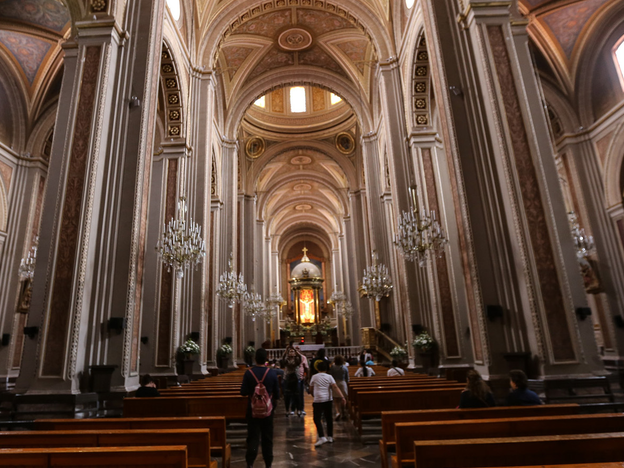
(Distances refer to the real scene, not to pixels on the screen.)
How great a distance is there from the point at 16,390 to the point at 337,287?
33333mm

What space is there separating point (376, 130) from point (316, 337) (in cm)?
1756

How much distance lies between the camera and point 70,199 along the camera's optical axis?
6.72 meters

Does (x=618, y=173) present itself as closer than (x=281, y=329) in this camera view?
Yes

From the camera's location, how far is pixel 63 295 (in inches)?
248

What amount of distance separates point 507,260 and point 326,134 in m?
19.8

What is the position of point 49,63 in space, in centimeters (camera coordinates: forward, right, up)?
(1476, -898, 584)

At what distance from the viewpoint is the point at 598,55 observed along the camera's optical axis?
14.5 meters

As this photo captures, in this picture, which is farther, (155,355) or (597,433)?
(155,355)

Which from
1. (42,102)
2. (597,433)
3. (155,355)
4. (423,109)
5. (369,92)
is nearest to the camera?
(597,433)

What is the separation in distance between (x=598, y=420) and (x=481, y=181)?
464 cm

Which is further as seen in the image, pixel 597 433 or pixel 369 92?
pixel 369 92

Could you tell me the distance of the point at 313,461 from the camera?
507cm

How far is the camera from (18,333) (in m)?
14.1

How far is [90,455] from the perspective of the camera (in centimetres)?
245

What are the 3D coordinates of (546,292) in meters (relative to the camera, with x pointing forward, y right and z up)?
(6.52, 3.30, -0.82)

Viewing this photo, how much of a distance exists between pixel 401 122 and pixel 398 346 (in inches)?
278

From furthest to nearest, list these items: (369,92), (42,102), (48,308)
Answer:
(369,92) → (42,102) → (48,308)

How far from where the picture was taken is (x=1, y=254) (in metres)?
14.2

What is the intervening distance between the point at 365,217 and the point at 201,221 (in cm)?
1148

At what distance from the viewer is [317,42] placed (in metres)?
18.8

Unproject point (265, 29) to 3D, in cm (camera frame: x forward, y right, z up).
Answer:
(1802, -191, 828)

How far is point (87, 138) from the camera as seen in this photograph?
276 inches
